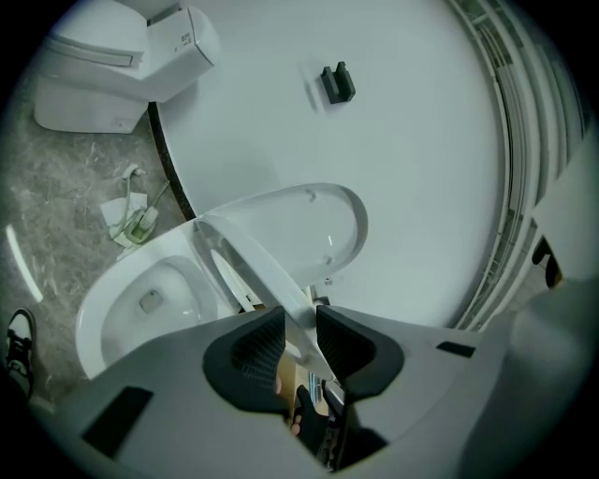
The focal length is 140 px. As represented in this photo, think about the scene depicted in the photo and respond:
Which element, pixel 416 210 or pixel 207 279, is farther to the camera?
pixel 416 210

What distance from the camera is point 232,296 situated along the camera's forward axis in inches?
18.14

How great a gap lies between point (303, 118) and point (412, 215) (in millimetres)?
799

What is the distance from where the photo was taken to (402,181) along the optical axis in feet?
2.072

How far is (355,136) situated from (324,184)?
1.271ft

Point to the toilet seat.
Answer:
(252, 269)

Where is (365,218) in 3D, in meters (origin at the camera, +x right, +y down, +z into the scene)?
(0.244, -0.080, 0.487)

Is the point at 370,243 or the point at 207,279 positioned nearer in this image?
the point at 207,279

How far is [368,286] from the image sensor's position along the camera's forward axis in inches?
37.57

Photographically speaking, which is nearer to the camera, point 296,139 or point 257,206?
point 257,206

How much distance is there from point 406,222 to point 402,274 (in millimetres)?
426

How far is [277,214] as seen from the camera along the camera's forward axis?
472 millimetres

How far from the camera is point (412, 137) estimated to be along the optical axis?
0.521 metres

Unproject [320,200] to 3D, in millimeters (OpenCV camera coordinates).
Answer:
(74, -136, 472)

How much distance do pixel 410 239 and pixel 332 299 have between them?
693 mm

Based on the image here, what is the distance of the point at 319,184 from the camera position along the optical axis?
432 millimetres

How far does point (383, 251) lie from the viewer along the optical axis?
32.35 inches

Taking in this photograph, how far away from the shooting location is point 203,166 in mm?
623
